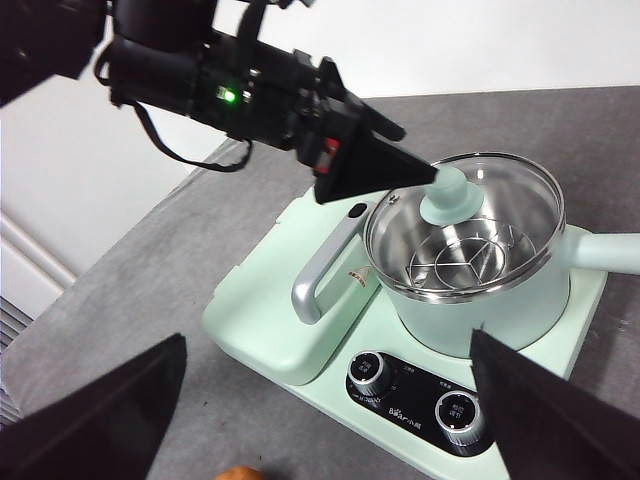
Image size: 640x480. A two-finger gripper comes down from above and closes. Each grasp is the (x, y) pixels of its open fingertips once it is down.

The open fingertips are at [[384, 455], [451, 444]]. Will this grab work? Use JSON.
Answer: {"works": false, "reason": "finger_hits_object"}

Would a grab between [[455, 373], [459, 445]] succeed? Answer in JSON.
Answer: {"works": false, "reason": "blocked"}

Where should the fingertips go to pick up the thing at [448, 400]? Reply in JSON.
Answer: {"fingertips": [[426, 427], [493, 411]]}

